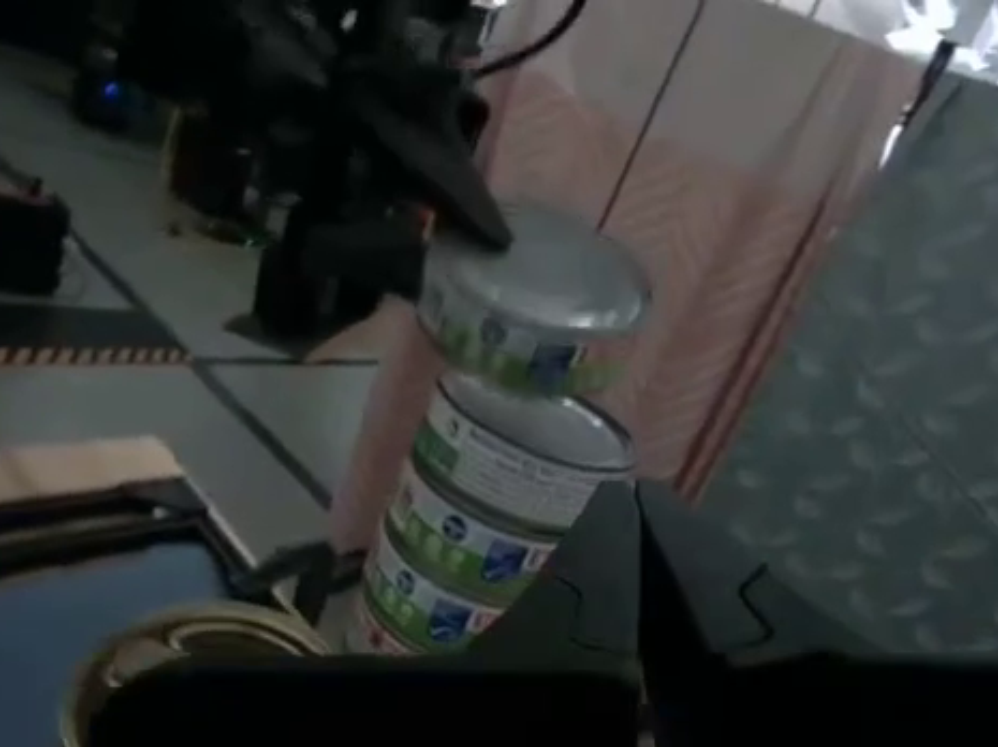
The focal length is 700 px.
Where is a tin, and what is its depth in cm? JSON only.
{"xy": [520, 308], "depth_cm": 22.5}
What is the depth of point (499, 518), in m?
0.24
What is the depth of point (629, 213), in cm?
157.4
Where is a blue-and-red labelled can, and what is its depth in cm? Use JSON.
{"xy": [481, 559], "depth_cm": 24.8}
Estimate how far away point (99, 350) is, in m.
2.54
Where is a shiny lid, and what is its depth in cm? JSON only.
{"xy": [554, 428], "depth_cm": 25.1}
